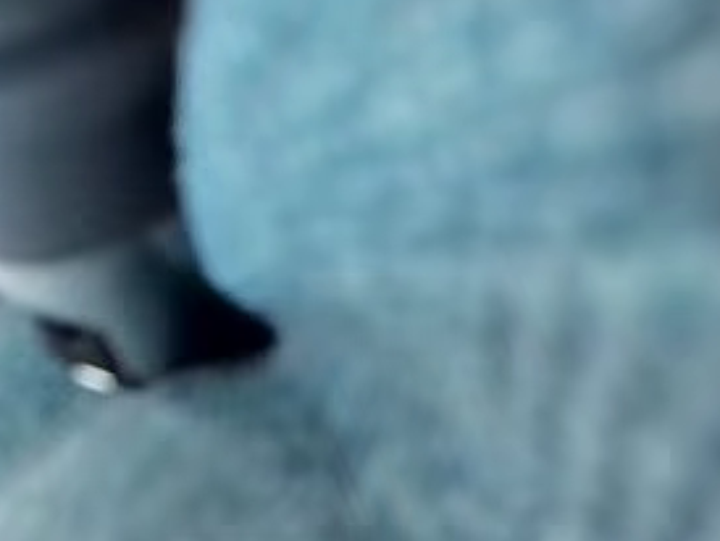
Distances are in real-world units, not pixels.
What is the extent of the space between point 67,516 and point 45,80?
0.035m

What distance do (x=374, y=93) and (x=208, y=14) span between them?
1.5cm

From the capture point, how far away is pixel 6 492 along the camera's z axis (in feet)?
0.245

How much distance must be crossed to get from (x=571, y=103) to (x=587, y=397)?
0.015 metres

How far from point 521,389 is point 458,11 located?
34 mm

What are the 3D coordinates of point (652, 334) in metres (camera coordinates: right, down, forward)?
(0.015, 0.003, 0.042)

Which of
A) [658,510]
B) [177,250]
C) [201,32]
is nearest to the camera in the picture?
[658,510]

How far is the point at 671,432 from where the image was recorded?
3.7 centimetres

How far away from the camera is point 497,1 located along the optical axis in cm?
6.1

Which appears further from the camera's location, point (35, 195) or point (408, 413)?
point (35, 195)

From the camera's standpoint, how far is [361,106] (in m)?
0.045

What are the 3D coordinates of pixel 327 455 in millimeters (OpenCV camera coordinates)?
(-2, 11, 50)

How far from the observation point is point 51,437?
0.269 feet

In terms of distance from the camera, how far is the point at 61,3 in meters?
0.059

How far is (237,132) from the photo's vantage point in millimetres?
57

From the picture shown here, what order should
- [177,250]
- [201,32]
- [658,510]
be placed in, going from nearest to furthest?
[658,510]
[201,32]
[177,250]

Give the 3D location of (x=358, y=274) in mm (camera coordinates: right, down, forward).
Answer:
(0, 0, 48)

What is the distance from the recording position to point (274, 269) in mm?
55

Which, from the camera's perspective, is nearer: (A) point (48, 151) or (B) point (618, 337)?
(B) point (618, 337)

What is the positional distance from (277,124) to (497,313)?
0.021 meters

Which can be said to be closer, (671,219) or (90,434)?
(671,219)

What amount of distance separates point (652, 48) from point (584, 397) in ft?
0.064

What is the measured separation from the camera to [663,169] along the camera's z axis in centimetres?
4.1
